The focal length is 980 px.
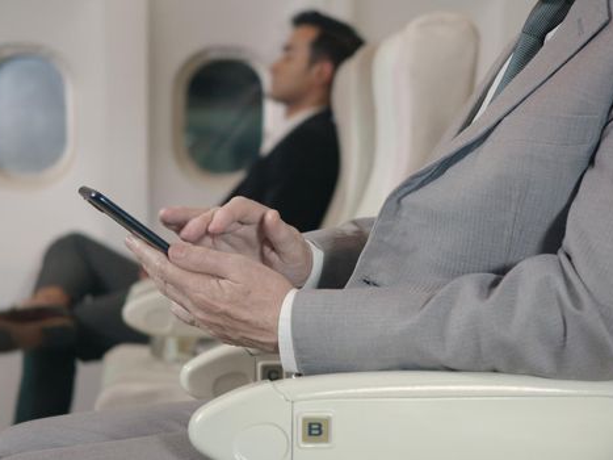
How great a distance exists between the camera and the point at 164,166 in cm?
410

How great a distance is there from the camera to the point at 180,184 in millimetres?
4129

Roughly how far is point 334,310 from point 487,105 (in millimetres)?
355

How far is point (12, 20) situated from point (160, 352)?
73.9 inches

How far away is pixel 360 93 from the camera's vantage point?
2520mm

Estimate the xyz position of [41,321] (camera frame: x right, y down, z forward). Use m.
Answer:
(-0.99, 0.34, 3.71)

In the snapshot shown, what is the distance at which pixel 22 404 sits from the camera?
3347 millimetres

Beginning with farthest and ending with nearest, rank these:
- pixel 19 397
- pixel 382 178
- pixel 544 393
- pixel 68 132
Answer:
pixel 68 132, pixel 19 397, pixel 382 178, pixel 544 393

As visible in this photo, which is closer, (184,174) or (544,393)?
(544,393)

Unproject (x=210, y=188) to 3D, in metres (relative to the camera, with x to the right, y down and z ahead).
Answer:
(-0.40, -0.17, 4.16)

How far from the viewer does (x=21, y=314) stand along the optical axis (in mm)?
3851

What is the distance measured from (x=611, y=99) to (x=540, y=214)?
5.3 inches

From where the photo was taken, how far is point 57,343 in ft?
11.6

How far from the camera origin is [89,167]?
4.01m

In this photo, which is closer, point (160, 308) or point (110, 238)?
point (160, 308)

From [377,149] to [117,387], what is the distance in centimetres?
83

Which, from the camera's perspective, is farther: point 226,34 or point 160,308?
point 226,34

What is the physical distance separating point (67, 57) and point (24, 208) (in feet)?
2.08

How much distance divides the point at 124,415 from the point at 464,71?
3.96 ft

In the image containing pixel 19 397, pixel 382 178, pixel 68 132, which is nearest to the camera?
pixel 382 178

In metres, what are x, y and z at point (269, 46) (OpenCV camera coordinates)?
(-0.15, -0.76, 4.08)

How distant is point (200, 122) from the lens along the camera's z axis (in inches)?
163

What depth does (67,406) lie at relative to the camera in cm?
336
